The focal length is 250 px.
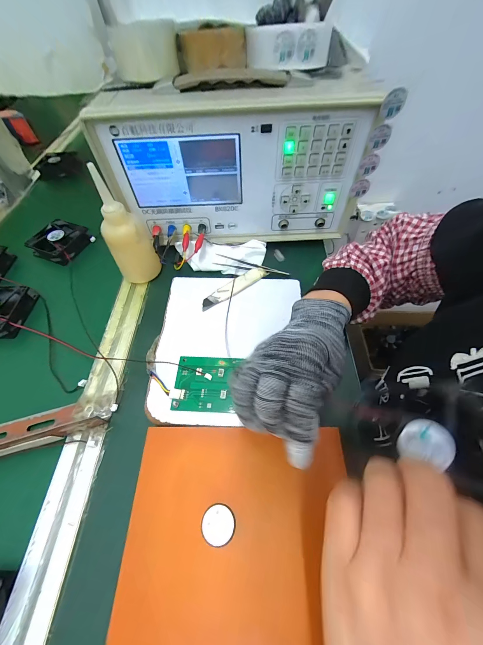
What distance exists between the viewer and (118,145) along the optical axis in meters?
0.310

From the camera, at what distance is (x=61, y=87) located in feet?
1.375

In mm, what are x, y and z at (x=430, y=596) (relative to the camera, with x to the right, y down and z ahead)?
(74, 107, 97)

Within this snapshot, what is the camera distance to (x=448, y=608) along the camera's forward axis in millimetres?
93

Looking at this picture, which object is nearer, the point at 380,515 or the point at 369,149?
the point at 380,515

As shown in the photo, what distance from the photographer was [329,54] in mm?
368

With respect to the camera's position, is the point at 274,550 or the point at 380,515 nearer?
the point at 380,515

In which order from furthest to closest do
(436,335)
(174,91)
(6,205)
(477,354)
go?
(436,335), (6,205), (174,91), (477,354)

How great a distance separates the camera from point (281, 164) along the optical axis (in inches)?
12.88

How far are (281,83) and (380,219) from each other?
364 millimetres

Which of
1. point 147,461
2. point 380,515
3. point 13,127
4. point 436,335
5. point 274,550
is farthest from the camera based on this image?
point 436,335

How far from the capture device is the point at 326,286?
318 mm

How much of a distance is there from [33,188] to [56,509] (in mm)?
685

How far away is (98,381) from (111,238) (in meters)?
0.193

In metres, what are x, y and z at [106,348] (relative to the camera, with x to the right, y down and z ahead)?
(-0.187, 0.036, 0.343)

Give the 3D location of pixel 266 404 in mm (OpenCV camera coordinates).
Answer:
(18, 59, 179)

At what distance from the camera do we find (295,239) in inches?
16.55

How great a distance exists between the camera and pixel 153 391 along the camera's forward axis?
28.8cm

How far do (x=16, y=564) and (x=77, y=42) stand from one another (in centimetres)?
67.1

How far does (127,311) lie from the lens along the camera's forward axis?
374 mm

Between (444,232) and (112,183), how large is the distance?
0.416 m

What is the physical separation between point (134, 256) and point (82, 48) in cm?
32.7

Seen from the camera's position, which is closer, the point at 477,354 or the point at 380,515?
the point at 380,515
